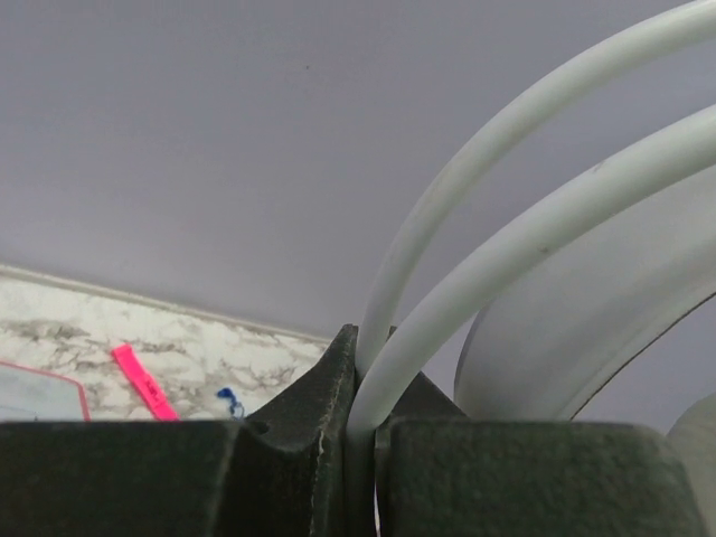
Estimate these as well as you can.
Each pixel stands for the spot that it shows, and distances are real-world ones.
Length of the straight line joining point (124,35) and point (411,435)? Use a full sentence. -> distance from point (124,35) to point (411,435) is roughly 0.588 meters
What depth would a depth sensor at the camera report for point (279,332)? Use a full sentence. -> Looking through the camera, point (279,332) is about 0.982 meters away.
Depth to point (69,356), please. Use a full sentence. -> Point (69,356) appears at a camera distance of 0.703 meters.
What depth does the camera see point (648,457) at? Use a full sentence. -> In this image, the depth of point (648,457) is roughly 0.031 meters.
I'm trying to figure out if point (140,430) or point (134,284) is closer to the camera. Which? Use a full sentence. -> Comparing how far point (140,430) and point (134,284) are from the camera, the nearer is point (140,430).
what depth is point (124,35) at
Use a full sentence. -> Point (124,35) lies at roughly 0.510 meters from the camera.
